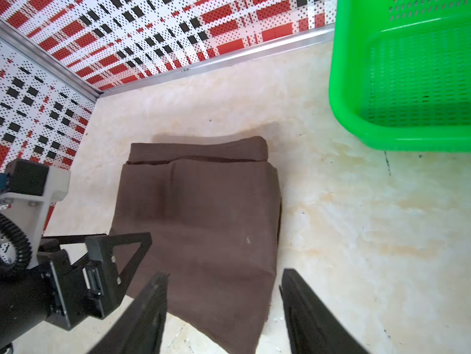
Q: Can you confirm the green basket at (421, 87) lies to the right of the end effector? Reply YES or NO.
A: YES
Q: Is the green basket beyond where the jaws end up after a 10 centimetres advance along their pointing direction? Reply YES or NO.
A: YES
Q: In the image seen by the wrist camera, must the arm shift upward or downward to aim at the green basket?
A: up
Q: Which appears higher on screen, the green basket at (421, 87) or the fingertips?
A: the green basket at (421, 87)
